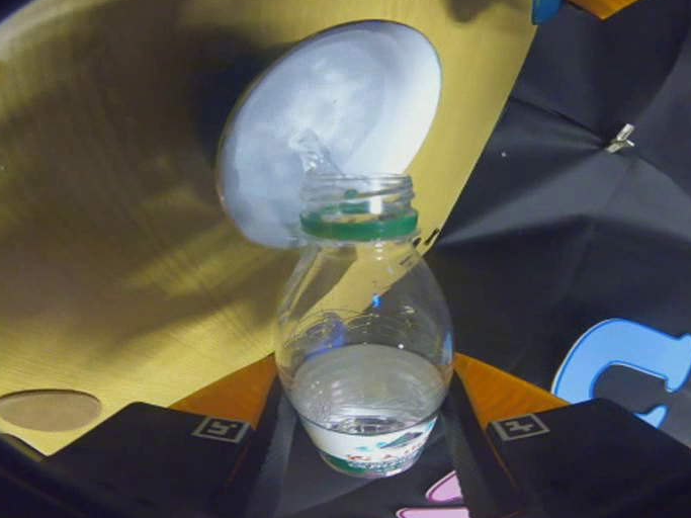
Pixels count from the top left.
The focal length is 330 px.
| front-most of the spot at (355, 428), the spot at (587, 204) | the spot at (355, 428) |
| measured distance the spot at (284, 332) to the spot at (479, 416) | 69 mm |
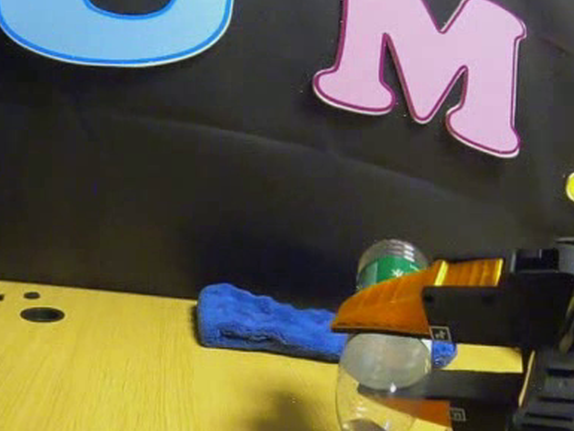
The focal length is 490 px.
| measured distance the spot at (105, 346) to the spot at (406, 106) | 533 mm |
